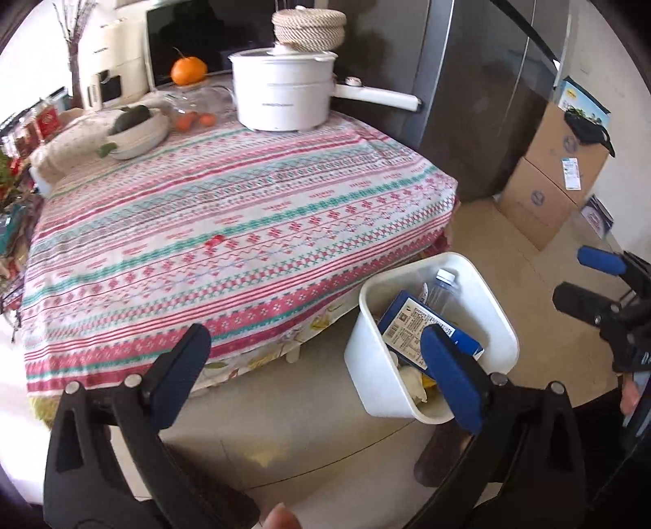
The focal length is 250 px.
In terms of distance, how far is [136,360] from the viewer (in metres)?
0.193

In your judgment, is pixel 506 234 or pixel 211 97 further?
pixel 506 234

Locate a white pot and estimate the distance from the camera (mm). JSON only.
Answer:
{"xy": [284, 94], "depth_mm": 401}

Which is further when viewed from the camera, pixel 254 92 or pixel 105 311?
pixel 254 92

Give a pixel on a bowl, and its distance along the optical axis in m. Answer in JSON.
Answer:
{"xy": [138, 136], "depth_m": 0.389}

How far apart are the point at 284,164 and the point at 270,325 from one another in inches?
10.89

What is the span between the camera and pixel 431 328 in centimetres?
9.9

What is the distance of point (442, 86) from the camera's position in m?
0.413

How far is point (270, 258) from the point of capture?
11.12 inches

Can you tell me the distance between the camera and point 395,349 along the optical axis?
35.3 centimetres

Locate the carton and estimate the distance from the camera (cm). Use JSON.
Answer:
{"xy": [411, 325], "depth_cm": 34.9}

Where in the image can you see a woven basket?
(309, 24)

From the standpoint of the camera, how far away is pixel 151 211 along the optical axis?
12.53 inches

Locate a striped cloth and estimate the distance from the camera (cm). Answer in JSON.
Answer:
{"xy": [228, 227], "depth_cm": 30.8}

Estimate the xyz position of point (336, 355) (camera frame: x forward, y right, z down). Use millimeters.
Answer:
(508, 47, 214)

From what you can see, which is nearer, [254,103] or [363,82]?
[254,103]

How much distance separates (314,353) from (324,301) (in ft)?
0.899

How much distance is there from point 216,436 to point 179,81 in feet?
2.481

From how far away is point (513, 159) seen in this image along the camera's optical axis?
2.610 ft

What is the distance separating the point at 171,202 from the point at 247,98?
26.6cm

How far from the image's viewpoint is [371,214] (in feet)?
1.108

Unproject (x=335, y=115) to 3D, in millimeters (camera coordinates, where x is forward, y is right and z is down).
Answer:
(548, 51, -351)
